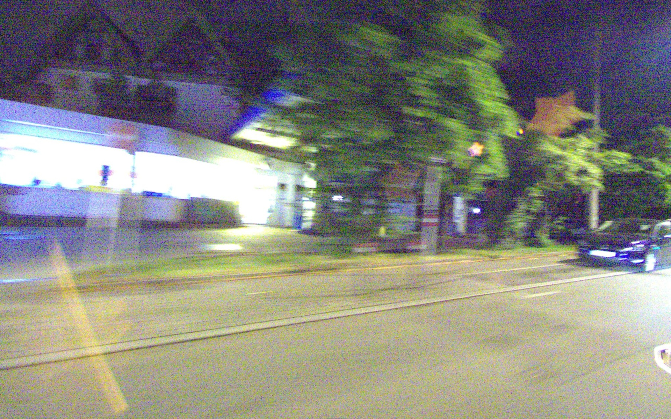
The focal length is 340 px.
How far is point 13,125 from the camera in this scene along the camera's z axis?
1328cm

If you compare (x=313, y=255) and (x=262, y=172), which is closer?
(x=313, y=255)

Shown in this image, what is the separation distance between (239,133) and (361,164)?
12.1m

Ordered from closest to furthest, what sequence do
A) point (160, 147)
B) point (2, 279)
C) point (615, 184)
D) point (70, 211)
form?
point (2, 279) → point (70, 211) → point (160, 147) → point (615, 184)

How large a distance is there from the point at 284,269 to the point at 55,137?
12761 millimetres

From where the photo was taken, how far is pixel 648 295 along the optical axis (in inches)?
259

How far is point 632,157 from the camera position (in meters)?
15.0

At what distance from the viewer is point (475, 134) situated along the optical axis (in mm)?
8644

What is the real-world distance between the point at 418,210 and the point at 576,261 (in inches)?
812

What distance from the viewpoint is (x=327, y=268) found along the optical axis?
814 centimetres

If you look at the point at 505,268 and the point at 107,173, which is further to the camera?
the point at 107,173

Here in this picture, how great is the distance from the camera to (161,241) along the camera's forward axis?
36.1 ft

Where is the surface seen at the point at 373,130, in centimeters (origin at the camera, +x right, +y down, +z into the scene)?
(66, -149, 656)

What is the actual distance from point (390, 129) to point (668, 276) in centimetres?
815

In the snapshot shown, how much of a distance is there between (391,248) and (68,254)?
9103 mm

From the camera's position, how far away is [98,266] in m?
6.89

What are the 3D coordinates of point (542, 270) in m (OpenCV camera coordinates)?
(5.25, 1.43, 8.81)

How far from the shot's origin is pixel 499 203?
12484mm

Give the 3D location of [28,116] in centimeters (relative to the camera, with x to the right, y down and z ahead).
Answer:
(-1142, -338, 1267)

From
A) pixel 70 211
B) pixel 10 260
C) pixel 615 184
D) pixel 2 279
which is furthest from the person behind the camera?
pixel 615 184

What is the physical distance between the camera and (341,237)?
968 centimetres

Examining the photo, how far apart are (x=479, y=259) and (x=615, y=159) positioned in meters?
7.47

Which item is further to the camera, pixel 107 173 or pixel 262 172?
pixel 262 172
